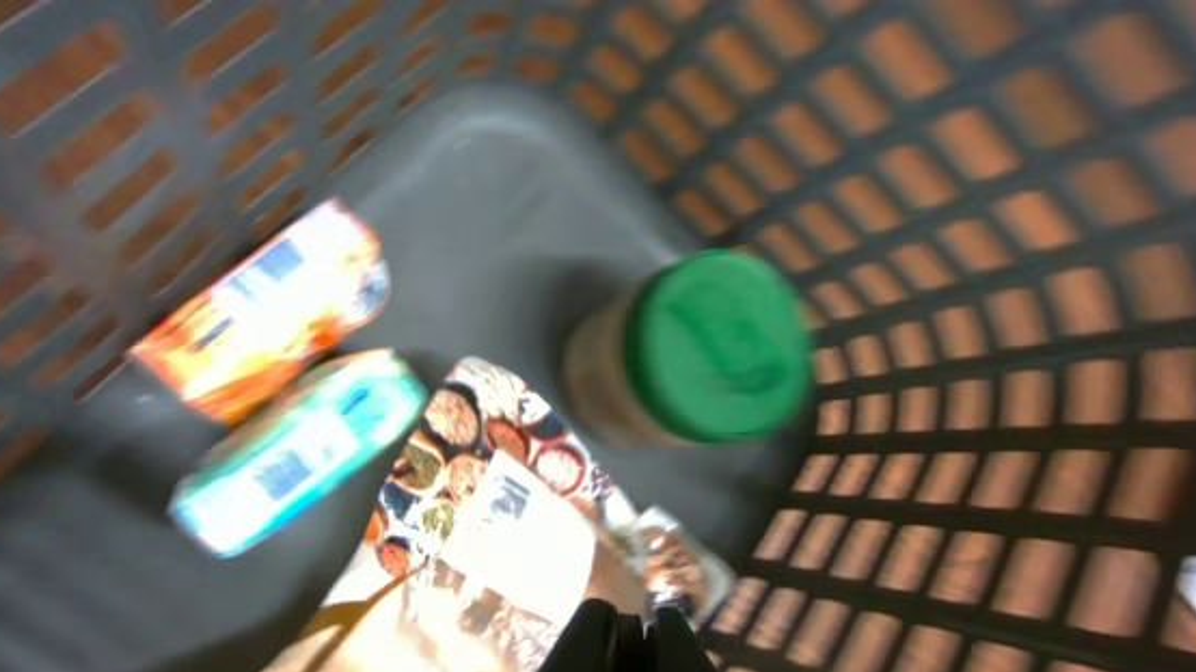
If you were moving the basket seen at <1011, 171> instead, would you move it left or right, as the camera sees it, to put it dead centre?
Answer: Left
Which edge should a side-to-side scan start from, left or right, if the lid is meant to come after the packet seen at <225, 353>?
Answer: Left
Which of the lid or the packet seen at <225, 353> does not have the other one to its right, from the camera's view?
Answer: The lid
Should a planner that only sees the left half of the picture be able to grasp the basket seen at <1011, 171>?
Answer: No
